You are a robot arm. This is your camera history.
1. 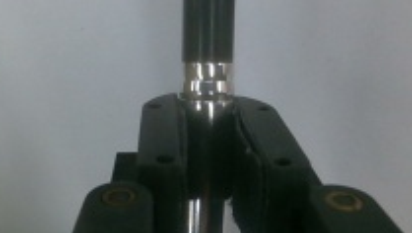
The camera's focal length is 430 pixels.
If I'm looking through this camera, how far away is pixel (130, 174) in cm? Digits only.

7.4

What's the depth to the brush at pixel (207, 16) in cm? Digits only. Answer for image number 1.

8.4

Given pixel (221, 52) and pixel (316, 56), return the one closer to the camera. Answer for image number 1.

pixel (221, 52)

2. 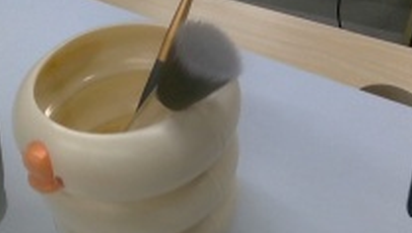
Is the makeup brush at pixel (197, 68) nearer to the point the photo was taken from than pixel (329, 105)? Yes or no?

Yes.

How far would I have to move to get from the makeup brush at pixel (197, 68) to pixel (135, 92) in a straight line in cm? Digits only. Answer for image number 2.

10.2

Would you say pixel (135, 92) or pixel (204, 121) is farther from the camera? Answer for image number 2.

pixel (135, 92)

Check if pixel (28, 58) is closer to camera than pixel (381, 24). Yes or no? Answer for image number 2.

Yes.

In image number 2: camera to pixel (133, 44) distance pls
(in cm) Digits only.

22.0

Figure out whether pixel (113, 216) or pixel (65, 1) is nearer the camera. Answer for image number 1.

pixel (113, 216)

